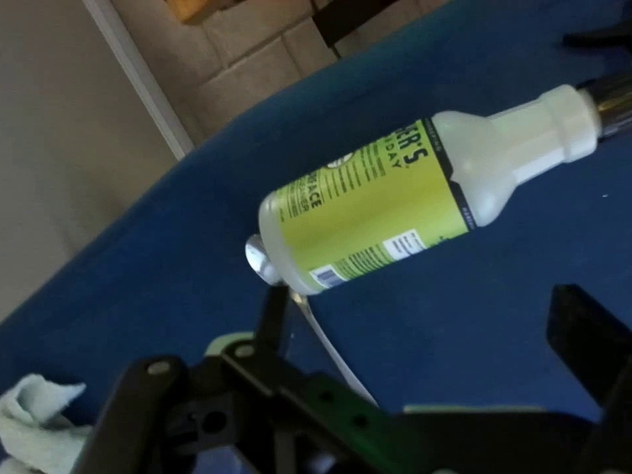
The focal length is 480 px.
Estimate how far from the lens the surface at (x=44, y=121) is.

0.833 m.

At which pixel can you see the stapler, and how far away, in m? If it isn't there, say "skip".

skip

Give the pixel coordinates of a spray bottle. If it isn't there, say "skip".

(x=374, y=203)

